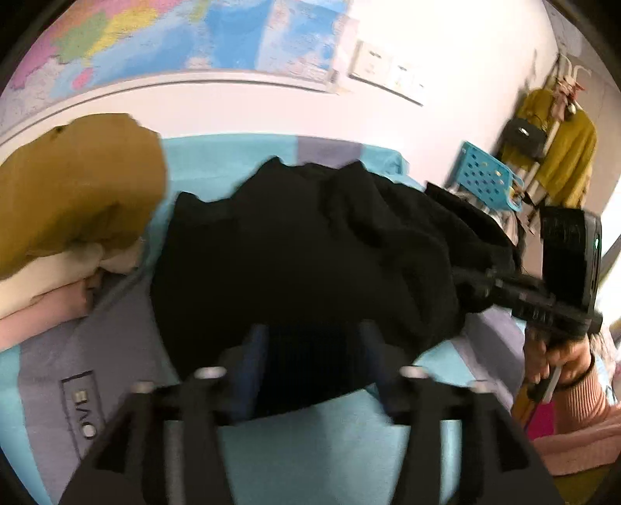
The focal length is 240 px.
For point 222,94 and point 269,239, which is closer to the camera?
point 269,239

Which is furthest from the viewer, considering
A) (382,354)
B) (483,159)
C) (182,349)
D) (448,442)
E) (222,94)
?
(483,159)

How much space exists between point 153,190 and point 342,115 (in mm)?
395

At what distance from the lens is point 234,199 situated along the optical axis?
0.724 ft

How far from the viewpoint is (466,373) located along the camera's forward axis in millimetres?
192

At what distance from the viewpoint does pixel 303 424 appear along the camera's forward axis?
142mm

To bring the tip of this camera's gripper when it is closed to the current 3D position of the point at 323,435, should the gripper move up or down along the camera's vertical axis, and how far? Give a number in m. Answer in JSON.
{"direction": "down", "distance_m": 0.084}

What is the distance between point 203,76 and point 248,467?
0.445 metres

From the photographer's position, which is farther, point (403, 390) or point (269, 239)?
point (269, 239)

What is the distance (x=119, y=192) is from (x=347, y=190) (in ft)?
0.685

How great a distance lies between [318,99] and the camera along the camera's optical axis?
0.358 m

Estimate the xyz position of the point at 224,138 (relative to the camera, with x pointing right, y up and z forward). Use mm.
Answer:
(-139, 211, 327)

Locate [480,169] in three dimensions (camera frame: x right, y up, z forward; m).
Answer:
(0.599, 0.348, 0.628)

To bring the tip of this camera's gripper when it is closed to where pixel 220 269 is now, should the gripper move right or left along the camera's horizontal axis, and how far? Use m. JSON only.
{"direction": "left", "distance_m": 0.060}

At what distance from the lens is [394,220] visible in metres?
0.225

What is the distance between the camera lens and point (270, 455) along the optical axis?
4.76 inches

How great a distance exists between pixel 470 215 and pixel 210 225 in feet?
1.131

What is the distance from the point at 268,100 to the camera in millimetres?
322

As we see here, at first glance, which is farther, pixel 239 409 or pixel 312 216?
pixel 312 216

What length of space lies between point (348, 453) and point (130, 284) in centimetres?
22.2

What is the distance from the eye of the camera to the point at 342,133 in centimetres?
43.9

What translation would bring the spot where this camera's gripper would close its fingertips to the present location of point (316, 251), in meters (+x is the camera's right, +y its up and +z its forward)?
(0.005, 0.048, 0.051)

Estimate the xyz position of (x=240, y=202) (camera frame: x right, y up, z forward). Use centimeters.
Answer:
(-6.6, 6.3, 21.5)

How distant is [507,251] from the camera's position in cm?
22.7

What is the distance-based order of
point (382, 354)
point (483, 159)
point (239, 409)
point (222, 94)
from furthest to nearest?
point (483, 159) > point (222, 94) > point (382, 354) > point (239, 409)

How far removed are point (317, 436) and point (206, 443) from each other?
0.123 meters

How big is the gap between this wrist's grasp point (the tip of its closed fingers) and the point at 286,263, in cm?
5.5
